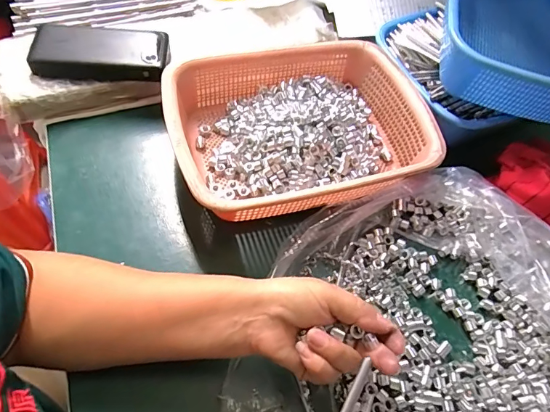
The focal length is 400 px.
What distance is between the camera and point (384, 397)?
37.0cm

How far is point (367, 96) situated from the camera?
21.64 inches

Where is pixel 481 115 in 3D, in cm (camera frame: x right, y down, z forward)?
(25.4, -11.1, 49.5)

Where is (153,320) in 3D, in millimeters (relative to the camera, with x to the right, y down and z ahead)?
(-96, 91, 320)

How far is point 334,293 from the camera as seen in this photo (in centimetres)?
32.5

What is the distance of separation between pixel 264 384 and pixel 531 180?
0.355 meters

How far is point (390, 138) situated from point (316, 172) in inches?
4.84

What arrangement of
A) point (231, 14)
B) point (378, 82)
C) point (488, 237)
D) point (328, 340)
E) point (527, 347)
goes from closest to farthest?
point (328, 340) < point (527, 347) < point (488, 237) < point (378, 82) < point (231, 14)

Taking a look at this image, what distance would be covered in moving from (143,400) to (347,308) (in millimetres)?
198

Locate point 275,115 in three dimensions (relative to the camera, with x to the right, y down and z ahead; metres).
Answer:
(0.000, -0.109, 0.485)

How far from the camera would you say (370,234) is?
1.499 feet

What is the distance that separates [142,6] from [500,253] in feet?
1.825

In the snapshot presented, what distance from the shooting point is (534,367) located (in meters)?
0.400

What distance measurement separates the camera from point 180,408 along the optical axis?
13.94 inches

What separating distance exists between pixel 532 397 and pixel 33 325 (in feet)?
1.467

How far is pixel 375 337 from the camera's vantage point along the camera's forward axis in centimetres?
32.5

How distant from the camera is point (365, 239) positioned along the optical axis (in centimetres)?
45.4

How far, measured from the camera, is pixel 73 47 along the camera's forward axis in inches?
18.69

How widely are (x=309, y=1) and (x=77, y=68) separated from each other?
0.345 metres

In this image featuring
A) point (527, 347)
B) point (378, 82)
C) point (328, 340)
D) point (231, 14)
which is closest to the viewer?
point (328, 340)

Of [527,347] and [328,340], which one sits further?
[527,347]

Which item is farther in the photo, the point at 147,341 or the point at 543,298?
the point at 543,298

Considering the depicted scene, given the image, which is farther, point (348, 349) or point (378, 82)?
point (378, 82)
